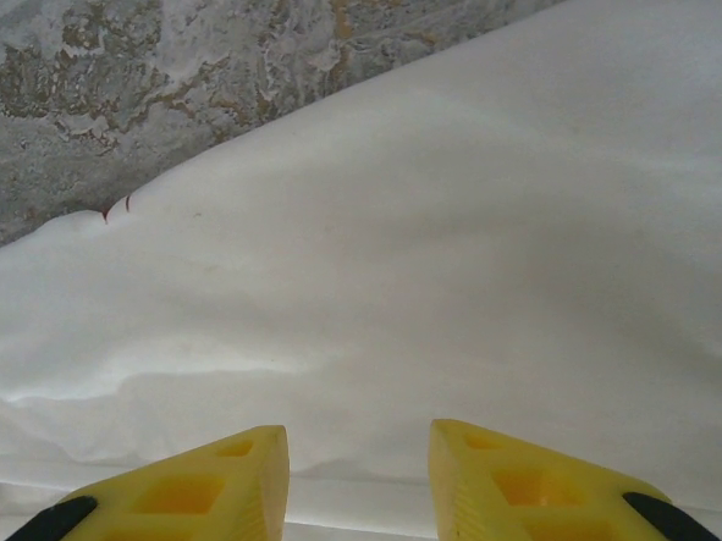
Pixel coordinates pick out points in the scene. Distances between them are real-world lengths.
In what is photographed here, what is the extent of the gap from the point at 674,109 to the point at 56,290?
0.677 ft

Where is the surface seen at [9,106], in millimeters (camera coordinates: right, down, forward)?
(-145, -67, 191)

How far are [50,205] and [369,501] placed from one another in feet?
0.556

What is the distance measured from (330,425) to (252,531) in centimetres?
8.5

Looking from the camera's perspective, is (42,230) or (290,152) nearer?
(290,152)

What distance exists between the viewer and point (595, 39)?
0.329ft

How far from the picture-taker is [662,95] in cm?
9.7

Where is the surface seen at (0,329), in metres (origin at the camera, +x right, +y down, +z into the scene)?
(-0.156, 0.025, 0.202)

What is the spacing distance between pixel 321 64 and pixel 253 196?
4.3 cm

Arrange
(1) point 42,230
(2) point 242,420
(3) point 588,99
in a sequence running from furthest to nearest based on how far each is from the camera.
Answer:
1. (1) point 42,230
2. (2) point 242,420
3. (3) point 588,99

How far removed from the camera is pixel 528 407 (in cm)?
12.4

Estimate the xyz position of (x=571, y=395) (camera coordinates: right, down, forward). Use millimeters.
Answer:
(52, 31, 119)

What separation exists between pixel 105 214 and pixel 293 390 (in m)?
0.092

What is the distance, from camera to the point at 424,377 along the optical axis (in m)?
0.135

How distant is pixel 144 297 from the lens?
168 millimetres

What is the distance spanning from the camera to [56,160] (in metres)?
0.185

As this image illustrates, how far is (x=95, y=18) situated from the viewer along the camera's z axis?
160 mm

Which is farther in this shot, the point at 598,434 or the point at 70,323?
the point at 70,323

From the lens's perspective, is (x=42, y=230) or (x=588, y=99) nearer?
(x=588, y=99)

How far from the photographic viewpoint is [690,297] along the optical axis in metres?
0.103

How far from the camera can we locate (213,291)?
158 millimetres

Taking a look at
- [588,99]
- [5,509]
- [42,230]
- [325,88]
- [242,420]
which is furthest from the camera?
[5,509]

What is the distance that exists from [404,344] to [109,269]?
0.112 meters
